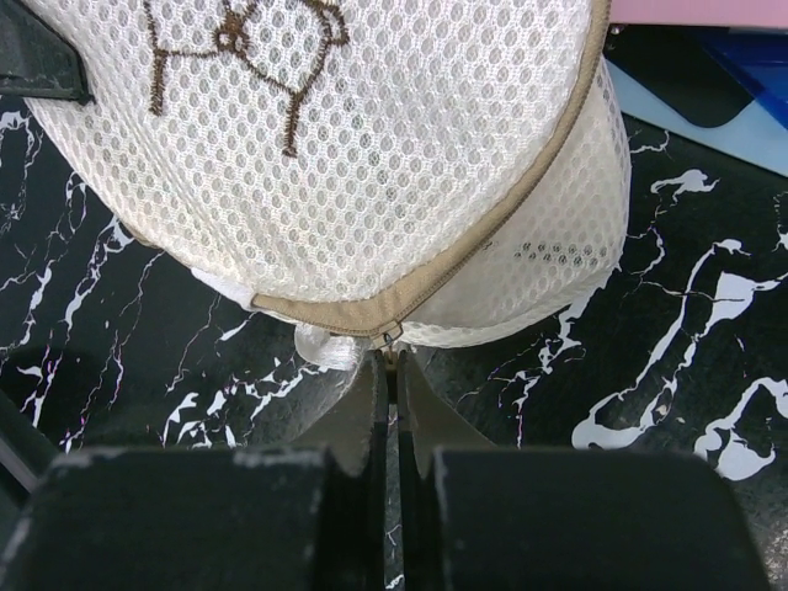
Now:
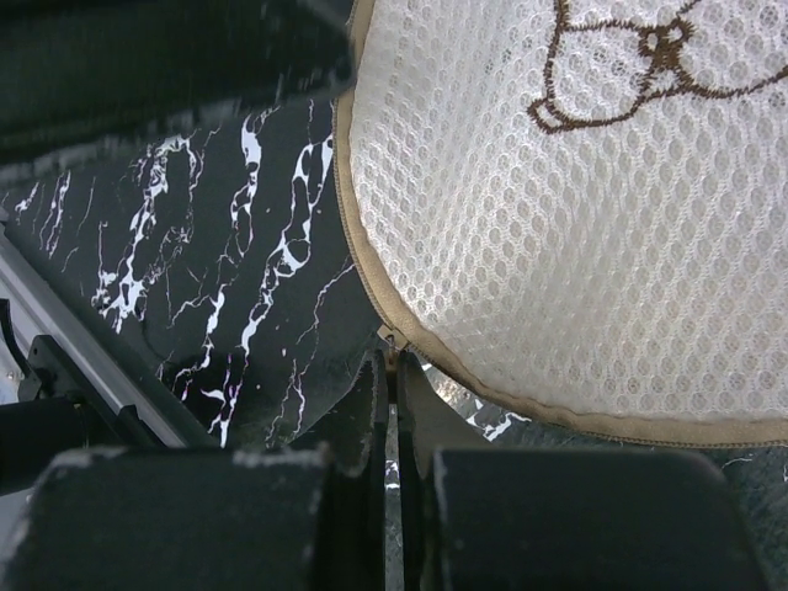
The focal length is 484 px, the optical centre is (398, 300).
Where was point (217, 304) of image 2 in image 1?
[43, 280]
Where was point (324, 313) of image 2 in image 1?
[148, 285]
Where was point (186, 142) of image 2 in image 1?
[25, 121]
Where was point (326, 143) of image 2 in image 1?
hidden
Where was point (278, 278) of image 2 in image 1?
[107, 254]
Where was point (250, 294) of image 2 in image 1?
[78, 270]
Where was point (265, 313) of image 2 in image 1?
[91, 287]
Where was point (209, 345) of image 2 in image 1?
[31, 321]
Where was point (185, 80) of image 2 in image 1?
out of view
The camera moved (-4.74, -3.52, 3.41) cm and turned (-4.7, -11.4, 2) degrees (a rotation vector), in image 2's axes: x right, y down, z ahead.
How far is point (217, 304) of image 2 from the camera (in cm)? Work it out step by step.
In image 1: (43, 280)
Lens distortion: small
Without the rotation = (43, 280) rotated by (4.7, 11.4, -2) degrees = (171, 254)
Parallax in y = 254 - 304 = -50 px
Pixels from centre = 254 - 300 = -46 px
Depth = (focal length * move down - pixels from centre * move ahead) / parallax = (484 * (-3.52) - (-46) * 3.41) / (-50) = (-1703.68 - (-156.86)) / (-50) = -1546.82 / (-50) = 30.9 cm
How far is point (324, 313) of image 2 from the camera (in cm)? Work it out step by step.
In image 1: (148, 285)
Lens distortion: small
Without the rotation = (148, 285) rotated by (4.7, 11.4, -2) degrees = (258, 254)
Parallax in x = 258 - 324 = -66 px
Pixels from centre = 258 - 398 = -140 px
Depth = (focal length * move right - pixels from centre * move ahead) / parallax = (484 * (-4.74) - (-140) * 3.41) / (-66) = (-2294.16 - (-477.4)) / (-66) = -1816.76 / (-66) = 27.5 cm
